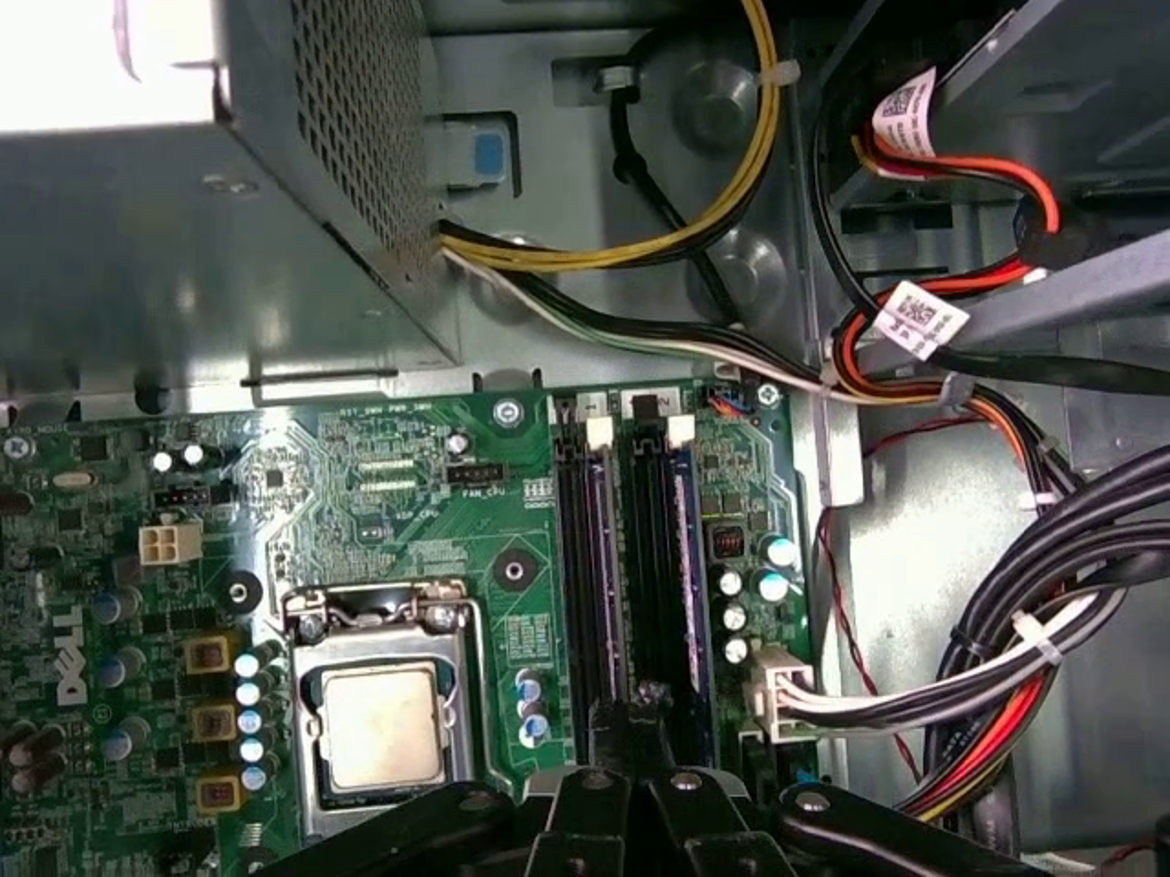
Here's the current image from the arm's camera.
Before grasping, the arm should get the square silver processor into the image centre. Should the camera yaw left or right?
Options: left | right
left
Which border of the image, right or left, is nearer to the square silver processor?
Options: right | left
left
